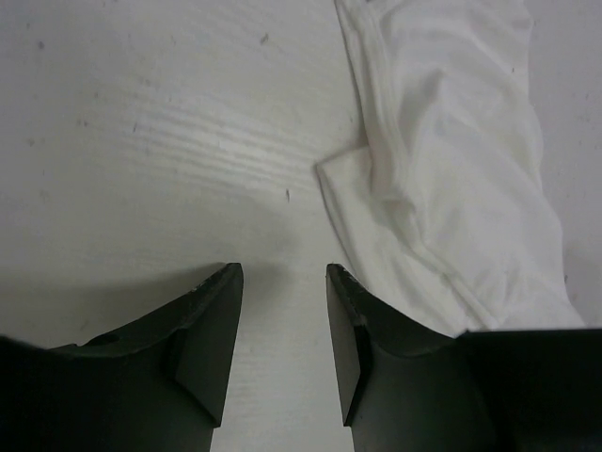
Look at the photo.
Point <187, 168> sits 5 in from the camera.
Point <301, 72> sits 6 in from the camera.
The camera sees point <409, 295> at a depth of 8 in.
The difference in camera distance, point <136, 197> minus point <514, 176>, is -5 in.
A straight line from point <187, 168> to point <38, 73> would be 2 in long.
